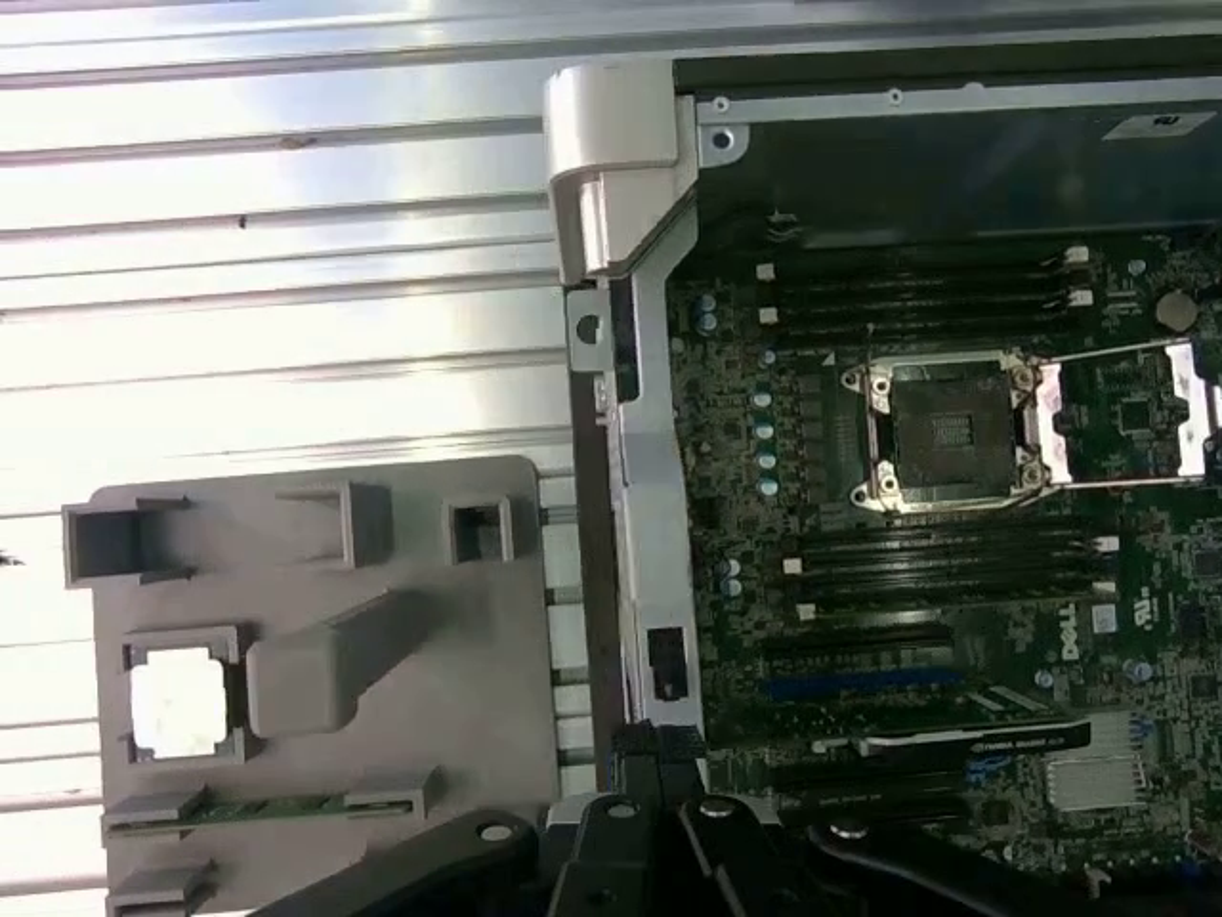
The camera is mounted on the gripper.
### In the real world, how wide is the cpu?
4.3 cm

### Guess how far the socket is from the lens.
36.0 cm

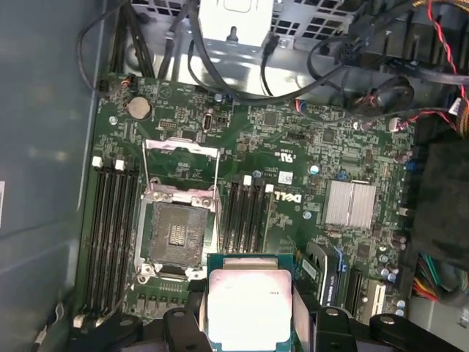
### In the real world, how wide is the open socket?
7.7 cm

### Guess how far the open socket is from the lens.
27.7 cm

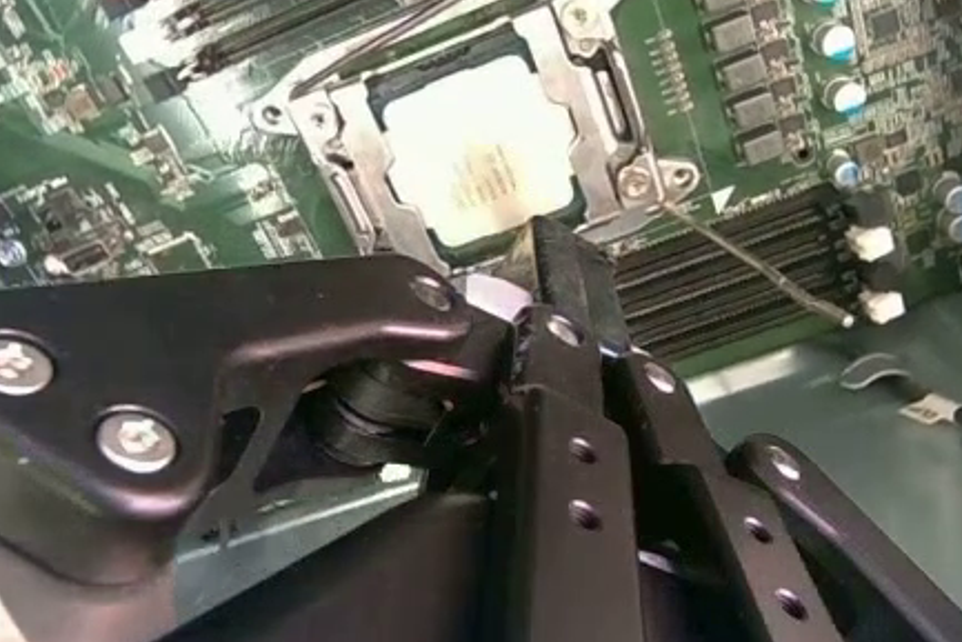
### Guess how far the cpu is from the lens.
22.9 cm

